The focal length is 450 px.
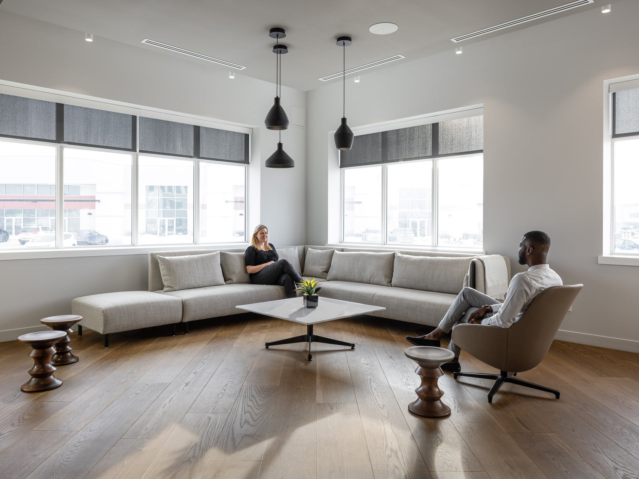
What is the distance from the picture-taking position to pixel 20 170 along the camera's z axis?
470cm

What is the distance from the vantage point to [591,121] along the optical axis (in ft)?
14.8

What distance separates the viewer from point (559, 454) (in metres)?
2.33

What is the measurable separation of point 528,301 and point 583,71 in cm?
290

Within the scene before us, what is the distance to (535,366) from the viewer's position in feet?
10.4

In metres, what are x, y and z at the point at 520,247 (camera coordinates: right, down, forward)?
(1.45, 0.06, 3.26)

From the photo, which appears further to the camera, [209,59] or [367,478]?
[209,59]

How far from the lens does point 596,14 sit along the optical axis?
4437mm

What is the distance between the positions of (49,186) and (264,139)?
2977 mm

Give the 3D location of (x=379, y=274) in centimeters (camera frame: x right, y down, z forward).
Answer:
(77, 44, 577)

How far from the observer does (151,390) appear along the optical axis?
314cm

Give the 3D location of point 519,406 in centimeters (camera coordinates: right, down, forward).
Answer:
(131, 109, 295)

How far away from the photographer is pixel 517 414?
9.23ft

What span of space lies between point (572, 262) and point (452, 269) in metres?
1.18

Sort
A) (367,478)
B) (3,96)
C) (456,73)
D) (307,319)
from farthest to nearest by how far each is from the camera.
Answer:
(456,73) > (3,96) > (307,319) > (367,478)

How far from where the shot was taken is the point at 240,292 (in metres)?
5.31

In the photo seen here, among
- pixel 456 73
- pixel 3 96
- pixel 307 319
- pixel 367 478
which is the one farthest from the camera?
pixel 456 73

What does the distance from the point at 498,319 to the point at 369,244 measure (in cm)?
381

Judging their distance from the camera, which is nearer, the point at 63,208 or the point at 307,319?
the point at 307,319

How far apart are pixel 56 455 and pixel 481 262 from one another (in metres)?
3.78

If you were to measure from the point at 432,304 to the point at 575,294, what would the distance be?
1742mm

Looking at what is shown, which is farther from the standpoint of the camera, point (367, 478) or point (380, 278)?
point (380, 278)

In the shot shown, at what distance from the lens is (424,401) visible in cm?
282
